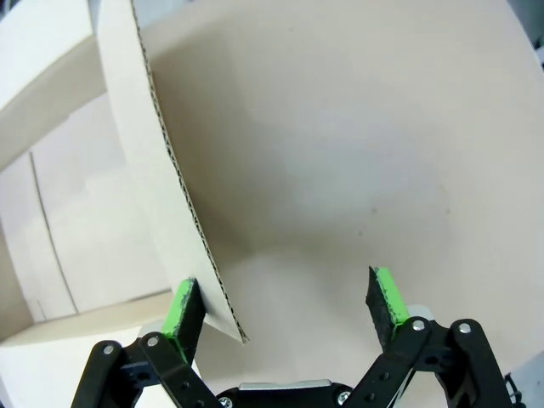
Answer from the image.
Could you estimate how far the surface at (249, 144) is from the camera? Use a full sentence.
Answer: Measured from the camera, the surface at (249, 144) is 304mm away.
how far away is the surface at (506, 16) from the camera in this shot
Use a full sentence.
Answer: Relative to the camera, the surface at (506, 16) sits at a depth of 249mm.
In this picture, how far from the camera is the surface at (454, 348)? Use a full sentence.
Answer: Along the camera's viewing axis, the surface at (454, 348) is 84mm out.
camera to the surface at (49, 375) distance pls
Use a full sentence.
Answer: By my estimate, the surface at (49, 375) is 246mm from the camera.
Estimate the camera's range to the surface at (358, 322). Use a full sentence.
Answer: The distance between the camera and the surface at (358, 322) comes out to 305mm.
